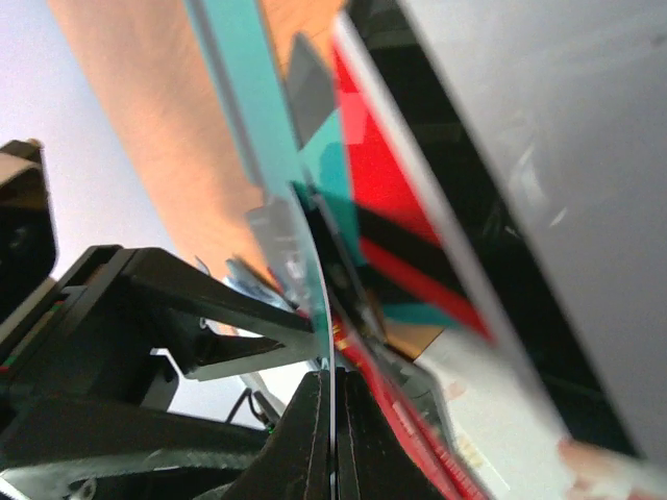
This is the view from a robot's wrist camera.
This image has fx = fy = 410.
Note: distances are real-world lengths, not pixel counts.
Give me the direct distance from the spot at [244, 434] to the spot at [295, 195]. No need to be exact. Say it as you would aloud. Seven centimetres
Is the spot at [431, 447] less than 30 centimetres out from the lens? Yes
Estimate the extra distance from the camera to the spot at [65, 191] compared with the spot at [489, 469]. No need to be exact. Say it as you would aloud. Fifty-three centimetres
